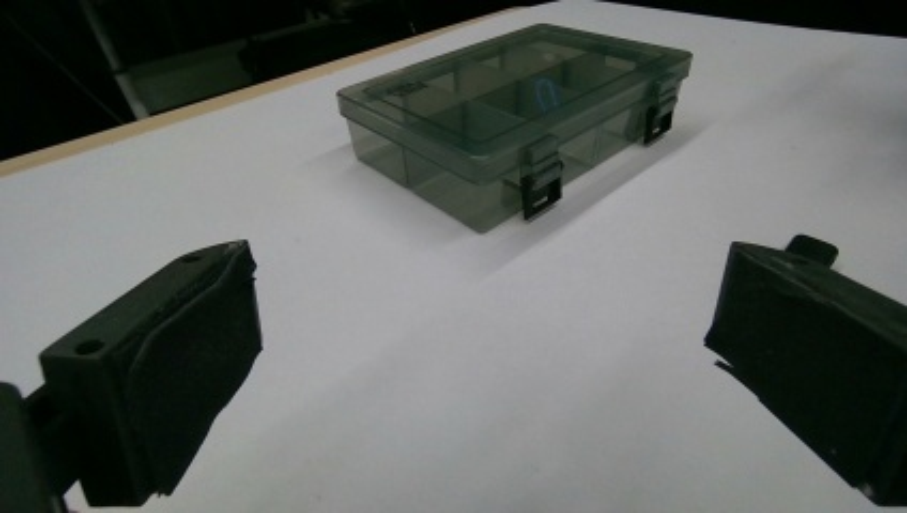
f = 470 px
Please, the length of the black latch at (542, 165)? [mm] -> It comes to about 39 millimetres.
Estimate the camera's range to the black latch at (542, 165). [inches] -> The black latch at (542, 165) sits about 9.3 inches away.
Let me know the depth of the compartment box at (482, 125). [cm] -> Estimated at 26.2 centimetres.
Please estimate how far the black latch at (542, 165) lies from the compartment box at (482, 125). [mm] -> The distance is about 48 millimetres.
